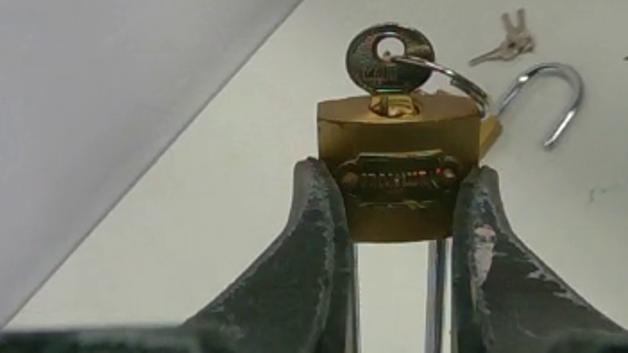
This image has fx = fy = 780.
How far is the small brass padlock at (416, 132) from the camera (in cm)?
14.0
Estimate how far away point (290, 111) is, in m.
0.687
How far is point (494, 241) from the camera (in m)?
0.105
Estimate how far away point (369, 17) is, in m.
0.705
